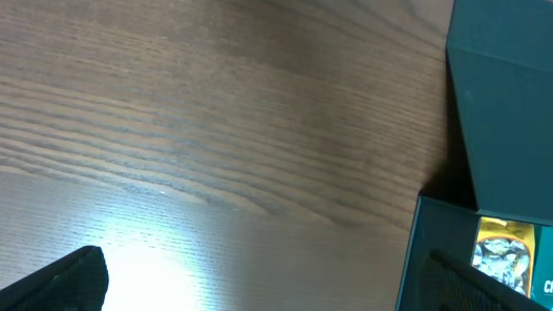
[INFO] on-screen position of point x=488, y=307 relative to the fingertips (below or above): Below.
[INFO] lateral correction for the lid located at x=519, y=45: Right.
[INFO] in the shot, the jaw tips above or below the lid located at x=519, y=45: Below.
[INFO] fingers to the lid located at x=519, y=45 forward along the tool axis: 32.3 cm.
